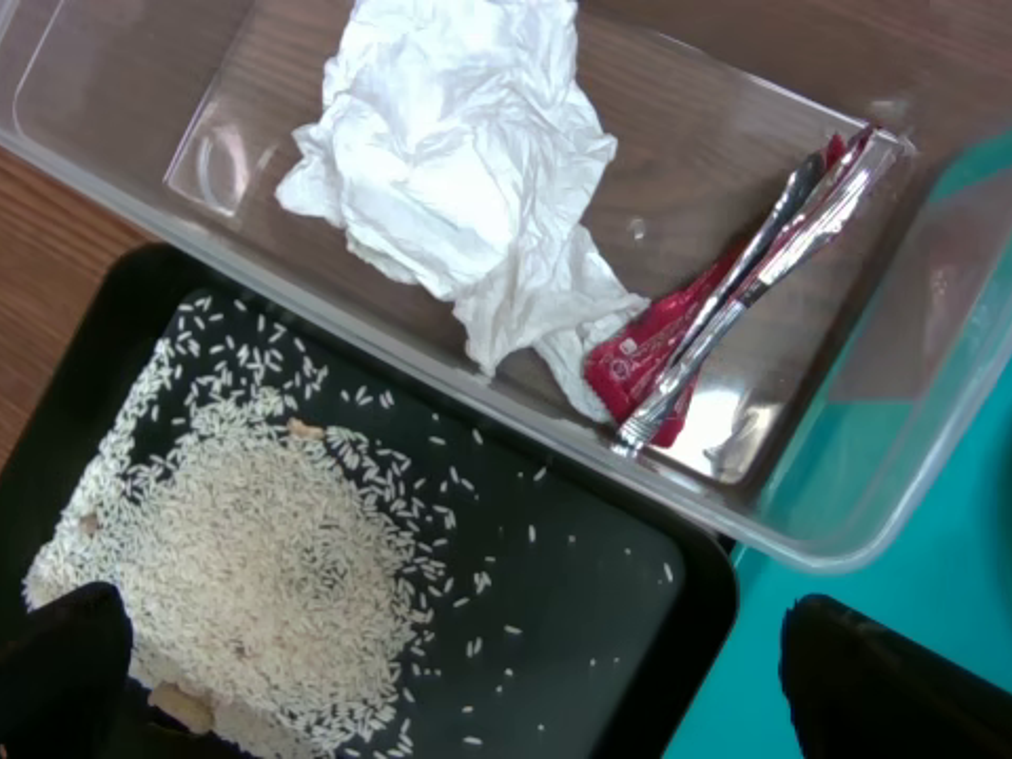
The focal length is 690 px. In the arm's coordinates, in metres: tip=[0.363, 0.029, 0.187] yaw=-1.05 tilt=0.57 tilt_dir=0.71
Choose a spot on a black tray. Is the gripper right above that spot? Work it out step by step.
Black tray: pixel (580, 591)
Going straight down, the gripper lands at: (510, 508)
Gap right in the picture ≈ 0.029 m
Gap up in the picture ≈ -0.033 m
Picture right, in the arm's axes = (cos(yaw), sin(yaw)) = (cos(-1.05), sin(-1.05)) = (0.498, -0.867)
Picture up, in the arm's axes = (-sin(yaw), cos(yaw)) = (0.867, 0.498)
Move = gap right * picture right + gap up * picture up = 0.029 * (0.498, -0.867) + (-0.033) * (0.867, 0.498) = (-0.014, -0.042) m
Goal = tip + move = (0.363, 0.029) + (-0.014, -0.042) = (0.349, -0.013) m
Length of the move = sqrt((-0.014)^2 + (-0.042)^2) = 0.044 m
Lined up (within 0.02 m)? 0.044 >= 0.02, so no
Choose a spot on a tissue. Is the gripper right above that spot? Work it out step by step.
Tissue: pixel (460, 148)
Going straight down, the gripper lands at: (510, 508)
Gap right in the picture ≈ -0.019 m
Gap up in the picture ≈ 0.141 m
Picture right, in the arm's axes = (cos(yaw), sin(yaw)) = (cos(-1.05), sin(-1.05)) = (0.498, -0.867)
Picture up, in the arm's axes = (-sin(yaw), cos(yaw)) = (0.867, 0.498)
Move = gap right * picture right + gap up * picture up = -0.019 * (0.498, -0.867) + 0.141 * (0.867, 0.498) = (0.113, 0.087) m
Goal = tip + move = (0.363, 0.029) + (0.113, 0.087) = (0.476, 0.116) m
Length of the move = sqrt(0.113^2 + 0.087^2) = 0.143 m
Lined up (within 0.02 m)? 0.143 >= 0.02, so no
